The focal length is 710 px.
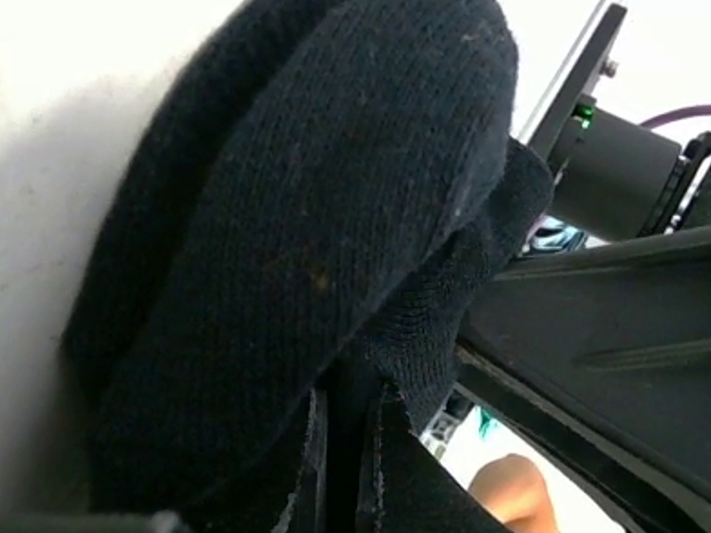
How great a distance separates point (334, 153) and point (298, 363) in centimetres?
2.6

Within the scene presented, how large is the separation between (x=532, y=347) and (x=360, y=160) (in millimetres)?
74

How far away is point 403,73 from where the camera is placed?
0.093m

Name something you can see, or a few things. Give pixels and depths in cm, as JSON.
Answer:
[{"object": "black sock", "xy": [298, 213], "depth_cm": 8.7}]

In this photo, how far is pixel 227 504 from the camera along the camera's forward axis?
3.23 inches

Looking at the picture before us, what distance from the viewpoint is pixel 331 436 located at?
0.109 m

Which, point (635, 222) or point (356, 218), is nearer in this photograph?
point (356, 218)

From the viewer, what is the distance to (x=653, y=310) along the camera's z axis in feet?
0.489

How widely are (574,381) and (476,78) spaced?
0.074 m

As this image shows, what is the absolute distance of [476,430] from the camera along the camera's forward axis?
81.3 cm

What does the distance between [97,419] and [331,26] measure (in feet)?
0.185

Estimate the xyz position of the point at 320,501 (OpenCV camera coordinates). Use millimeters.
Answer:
(-4, 28, 84)

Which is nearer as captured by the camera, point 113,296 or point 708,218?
point 113,296

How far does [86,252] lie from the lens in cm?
6.6

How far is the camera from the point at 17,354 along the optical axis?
2.46 inches

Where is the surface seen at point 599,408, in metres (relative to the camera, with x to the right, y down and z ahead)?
(0.050, 0.029, 0.143)

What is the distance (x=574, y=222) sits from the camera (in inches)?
14.85

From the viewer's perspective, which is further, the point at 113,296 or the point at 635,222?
the point at 635,222
